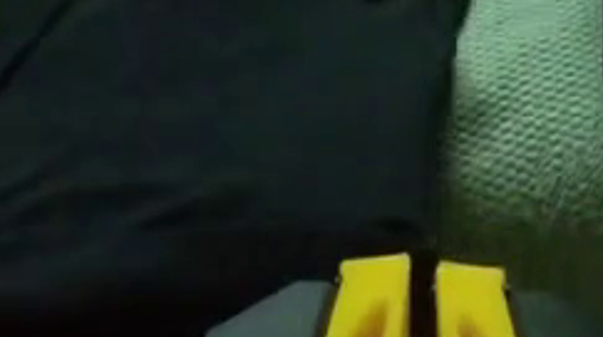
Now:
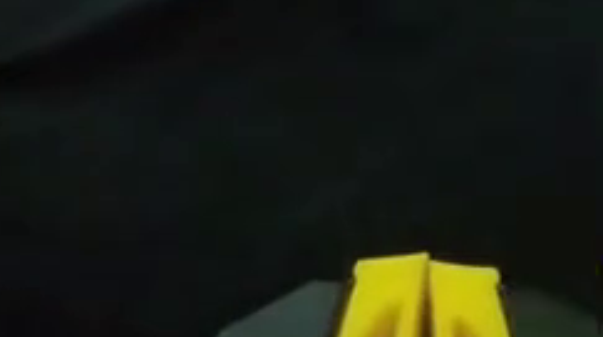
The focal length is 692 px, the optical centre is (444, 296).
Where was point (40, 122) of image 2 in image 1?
[86, 60]
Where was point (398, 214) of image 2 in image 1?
[326, 54]
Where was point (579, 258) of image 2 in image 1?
[436, 54]
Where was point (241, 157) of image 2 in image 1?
[227, 47]
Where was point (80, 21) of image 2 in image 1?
out of view
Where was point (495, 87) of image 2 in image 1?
out of view
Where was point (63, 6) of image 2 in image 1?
out of view
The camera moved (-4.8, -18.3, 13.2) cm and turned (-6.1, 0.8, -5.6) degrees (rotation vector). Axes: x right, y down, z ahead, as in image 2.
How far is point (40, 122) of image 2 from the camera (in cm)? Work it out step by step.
Same point in image 1: (86, 60)
Lens distortion: too large to triangulate
Depth by eye ≈ 37.0 cm
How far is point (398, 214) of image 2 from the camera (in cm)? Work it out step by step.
Same point in image 1: (326, 54)
Lens distortion: too large to triangulate
Depth by eye ≈ 29.8 cm
